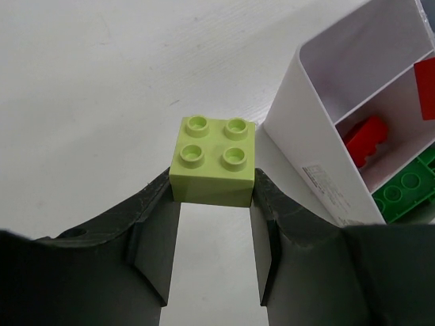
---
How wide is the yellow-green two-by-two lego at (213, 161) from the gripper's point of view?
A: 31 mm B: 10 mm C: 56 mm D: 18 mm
A: 31 mm
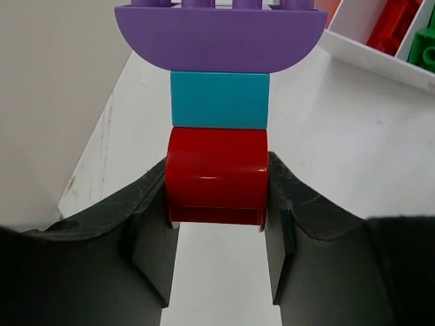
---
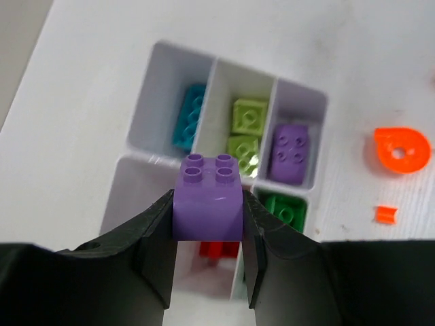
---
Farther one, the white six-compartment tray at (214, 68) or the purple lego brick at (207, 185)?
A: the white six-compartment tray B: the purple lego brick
A: the white six-compartment tray
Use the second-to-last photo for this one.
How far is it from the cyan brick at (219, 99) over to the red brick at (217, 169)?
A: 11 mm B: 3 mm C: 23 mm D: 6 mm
C: 23 mm
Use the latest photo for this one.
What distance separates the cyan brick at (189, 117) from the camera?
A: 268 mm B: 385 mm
A: 268 mm
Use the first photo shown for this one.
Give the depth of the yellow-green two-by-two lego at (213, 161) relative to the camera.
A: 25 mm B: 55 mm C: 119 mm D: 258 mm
C: 119 mm
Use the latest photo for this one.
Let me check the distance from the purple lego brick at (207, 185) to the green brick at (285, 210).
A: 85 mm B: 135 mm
B: 135 mm
